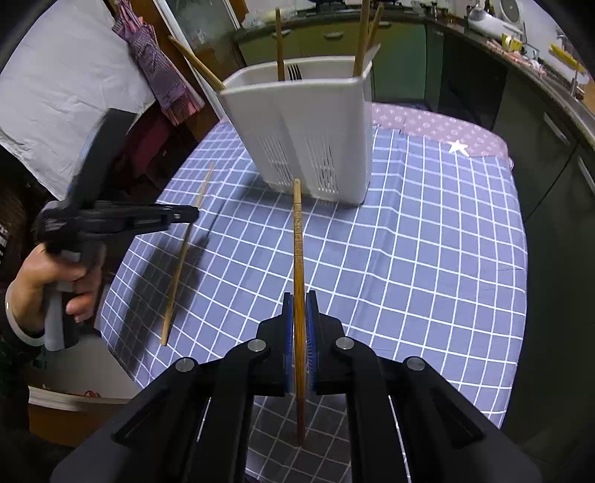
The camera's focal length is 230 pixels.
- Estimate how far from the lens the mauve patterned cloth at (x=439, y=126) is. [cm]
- 29.6 cm
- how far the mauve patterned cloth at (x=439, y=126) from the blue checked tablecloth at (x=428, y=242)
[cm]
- 23.6 cm
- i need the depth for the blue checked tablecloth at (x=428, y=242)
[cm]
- 22.2 cm
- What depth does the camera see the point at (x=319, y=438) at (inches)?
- 6.2 in
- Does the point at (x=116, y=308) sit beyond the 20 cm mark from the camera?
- yes
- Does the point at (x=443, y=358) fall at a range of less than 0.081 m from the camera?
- no
